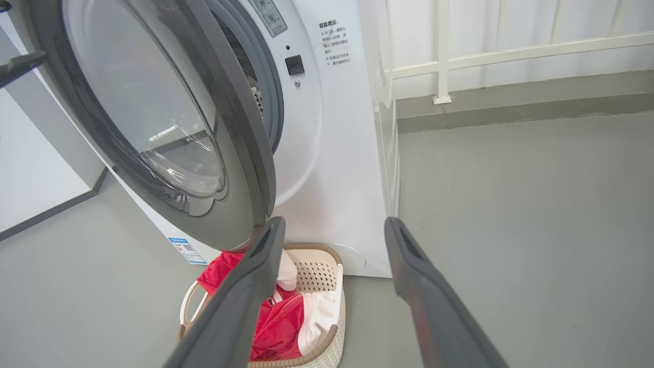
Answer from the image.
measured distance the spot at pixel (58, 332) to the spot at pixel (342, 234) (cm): 82.9
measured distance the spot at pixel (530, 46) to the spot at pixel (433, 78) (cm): 34.6
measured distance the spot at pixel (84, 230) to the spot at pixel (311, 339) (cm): 124.0
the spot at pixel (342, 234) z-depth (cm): 46.3
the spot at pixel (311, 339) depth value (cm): 40.9
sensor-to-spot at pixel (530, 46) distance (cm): 89.2
